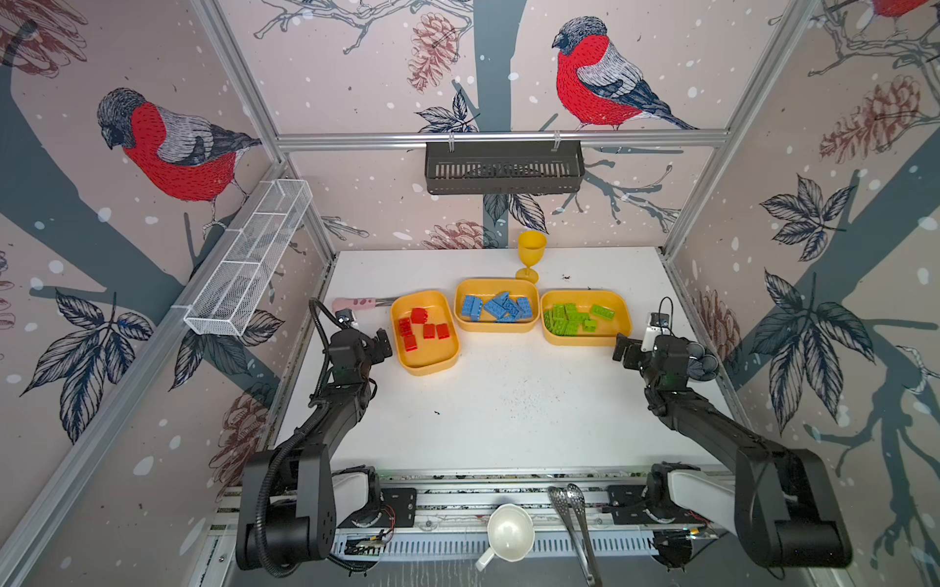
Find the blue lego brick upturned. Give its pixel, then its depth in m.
(472, 305), 1.068 m
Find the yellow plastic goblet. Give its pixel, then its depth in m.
(532, 245), 1.062 m
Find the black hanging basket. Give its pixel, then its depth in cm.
(556, 167), 97.9 cm
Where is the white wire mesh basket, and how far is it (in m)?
(263, 229), 0.872 m
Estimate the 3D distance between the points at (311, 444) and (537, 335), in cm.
68.6
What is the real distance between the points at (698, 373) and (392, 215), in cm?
100.9
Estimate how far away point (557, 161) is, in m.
0.98
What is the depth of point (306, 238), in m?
1.18
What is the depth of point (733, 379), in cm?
97.8
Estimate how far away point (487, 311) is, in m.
1.08
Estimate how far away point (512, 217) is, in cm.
120.3
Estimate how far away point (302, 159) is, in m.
1.03
